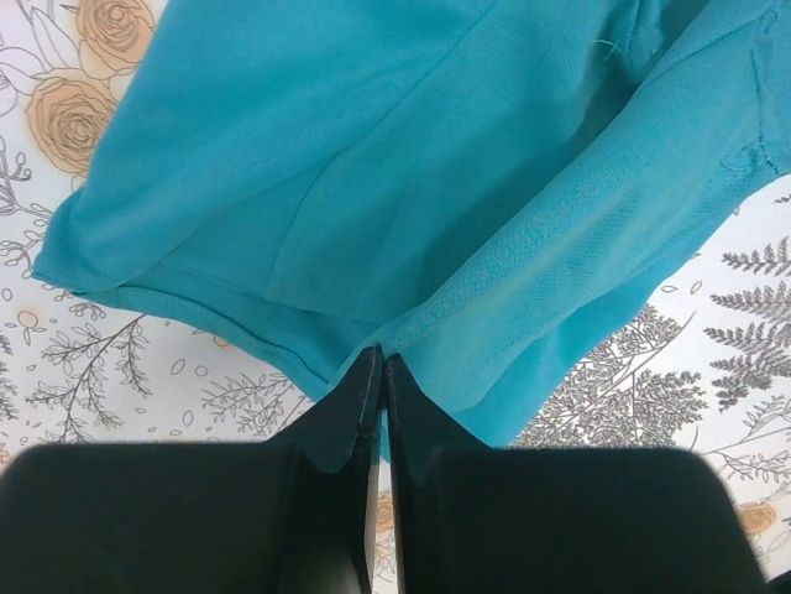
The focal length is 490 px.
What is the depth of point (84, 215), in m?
0.181
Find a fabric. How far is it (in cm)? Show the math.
Pixel: (462, 186)
Edge pixels: (51, 222), (719, 222)
Size in the image = 719 - 51 = 668 px
Real size ~ 25.8 cm
Distance from the camera = focal length * real size / size in the image = 490 * 25.8 / 668 = 18.9 cm
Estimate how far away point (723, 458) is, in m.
0.263
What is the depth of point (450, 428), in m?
0.087
